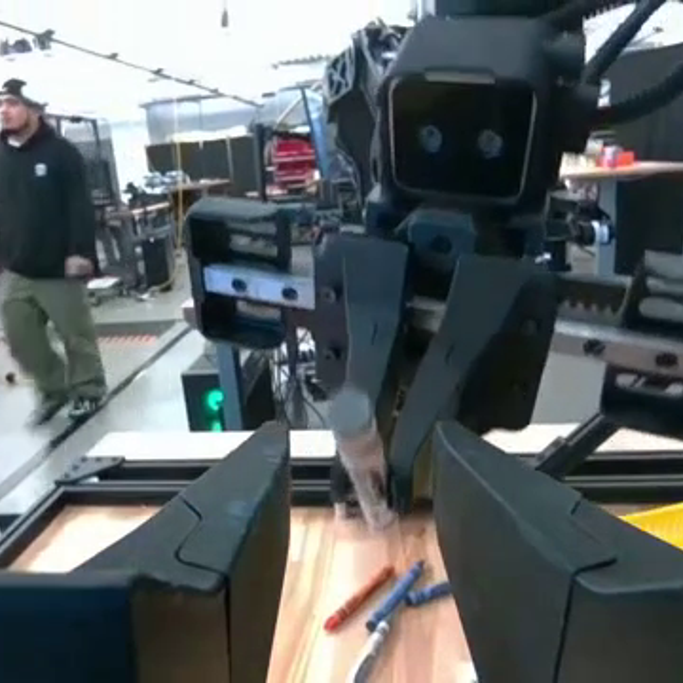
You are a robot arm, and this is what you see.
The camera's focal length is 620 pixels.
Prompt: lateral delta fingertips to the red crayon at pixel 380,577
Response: 4.7cm right.

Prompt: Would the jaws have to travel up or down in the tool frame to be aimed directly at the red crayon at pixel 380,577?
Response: Down.

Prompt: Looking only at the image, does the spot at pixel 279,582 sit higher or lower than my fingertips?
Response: Lower.

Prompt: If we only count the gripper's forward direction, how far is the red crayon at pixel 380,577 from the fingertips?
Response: 32.4cm.

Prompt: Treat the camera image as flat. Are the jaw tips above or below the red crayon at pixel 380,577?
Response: Above.

